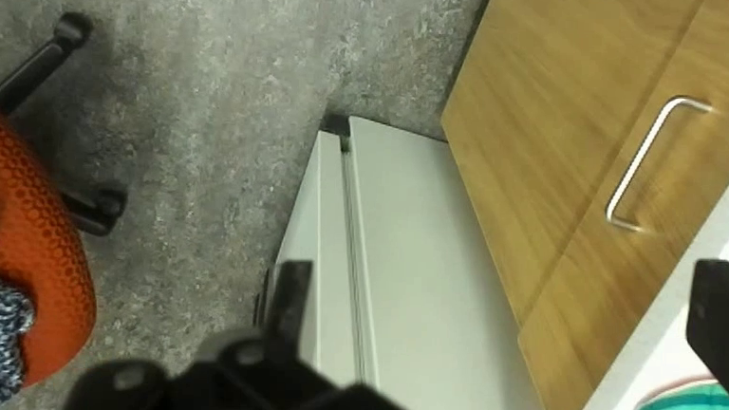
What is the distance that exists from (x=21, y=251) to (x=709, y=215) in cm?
76.6

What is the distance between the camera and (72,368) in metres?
1.59

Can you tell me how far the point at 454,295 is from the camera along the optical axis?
0.84 meters

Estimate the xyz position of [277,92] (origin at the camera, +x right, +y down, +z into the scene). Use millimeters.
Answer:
(-162, -210, 1290)

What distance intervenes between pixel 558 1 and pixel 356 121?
0.53 m

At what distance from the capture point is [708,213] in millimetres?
455

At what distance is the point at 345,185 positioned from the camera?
1050 millimetres

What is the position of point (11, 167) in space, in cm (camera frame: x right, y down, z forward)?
(-42.4, -4.5, 83.7)

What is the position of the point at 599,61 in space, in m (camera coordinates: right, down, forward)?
(0.229, -0.140, 0.676)

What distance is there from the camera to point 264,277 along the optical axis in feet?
4.86

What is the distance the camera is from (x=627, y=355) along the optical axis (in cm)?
47.7

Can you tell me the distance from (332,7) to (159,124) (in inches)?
15.63

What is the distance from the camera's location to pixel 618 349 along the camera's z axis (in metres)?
0.52

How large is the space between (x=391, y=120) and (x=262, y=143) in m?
0.25

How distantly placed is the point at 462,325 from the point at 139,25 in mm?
815

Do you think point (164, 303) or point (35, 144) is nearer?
point (35, 144)

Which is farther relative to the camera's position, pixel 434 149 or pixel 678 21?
pixel 434 149

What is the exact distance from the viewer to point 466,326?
0.79 meters

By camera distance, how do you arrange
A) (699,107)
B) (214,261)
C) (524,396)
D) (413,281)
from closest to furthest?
(699,107) < (524,396) < (413,281) < (214,261)

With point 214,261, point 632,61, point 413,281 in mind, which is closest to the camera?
point 632,61

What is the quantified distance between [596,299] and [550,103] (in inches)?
10.79

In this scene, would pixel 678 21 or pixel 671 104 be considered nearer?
pixel 671 104

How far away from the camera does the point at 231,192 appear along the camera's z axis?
4.538ft
